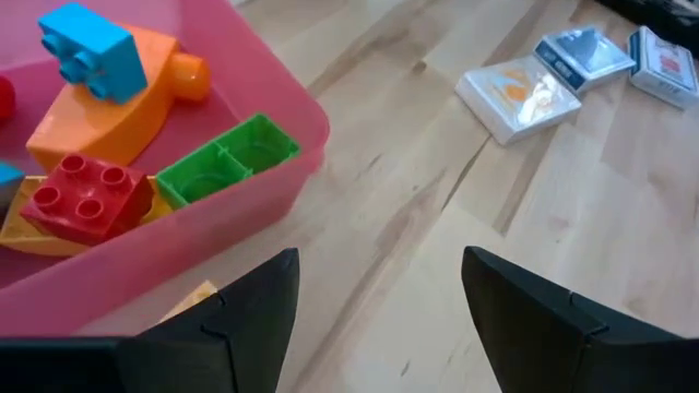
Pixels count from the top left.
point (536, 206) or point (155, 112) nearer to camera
point (155, 112)

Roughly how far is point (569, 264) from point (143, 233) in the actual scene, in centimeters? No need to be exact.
25 centimetres

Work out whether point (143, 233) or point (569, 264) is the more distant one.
point (569, 264)

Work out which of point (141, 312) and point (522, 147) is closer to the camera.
point (141, 312)

